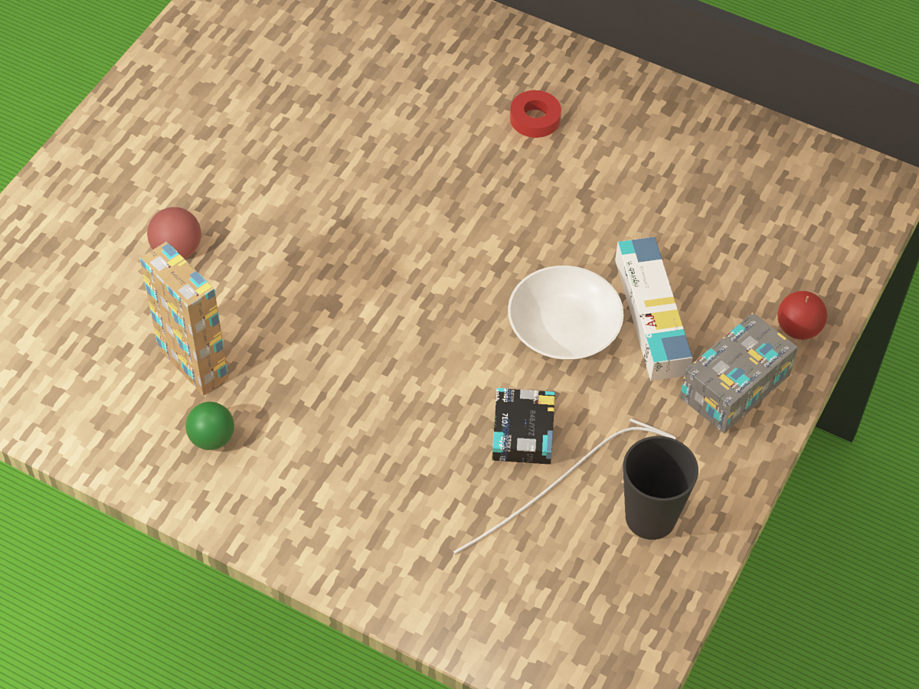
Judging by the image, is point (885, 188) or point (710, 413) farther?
point (885, 188)

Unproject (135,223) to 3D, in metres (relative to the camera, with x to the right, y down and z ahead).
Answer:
(-0.415, -0.155, 2.368)

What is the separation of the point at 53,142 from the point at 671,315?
0.85 meters

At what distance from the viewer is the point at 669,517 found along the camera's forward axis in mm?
2066

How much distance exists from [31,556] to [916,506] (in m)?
1.38

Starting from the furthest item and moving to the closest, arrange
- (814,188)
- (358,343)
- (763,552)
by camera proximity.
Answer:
(763,552) > (814,188) > (358,343)

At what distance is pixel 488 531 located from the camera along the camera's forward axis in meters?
2.11

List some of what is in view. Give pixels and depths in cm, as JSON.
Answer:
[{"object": "box", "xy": [523, 426], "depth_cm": 216.7}, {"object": "cup", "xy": [658, 478], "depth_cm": 211.8}]

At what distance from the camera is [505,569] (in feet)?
6.86

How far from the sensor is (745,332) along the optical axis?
86.99 inches

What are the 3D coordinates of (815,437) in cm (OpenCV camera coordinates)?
(57.3, 15.0, 297.6)

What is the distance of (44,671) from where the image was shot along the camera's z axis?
272.1 cm

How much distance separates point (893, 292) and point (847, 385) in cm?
25.5

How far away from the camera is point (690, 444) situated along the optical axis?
2190mm

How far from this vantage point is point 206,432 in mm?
2133

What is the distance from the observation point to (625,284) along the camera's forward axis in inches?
90.78

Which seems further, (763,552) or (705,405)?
(763,552)

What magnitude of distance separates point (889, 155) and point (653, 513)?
2.273 ft
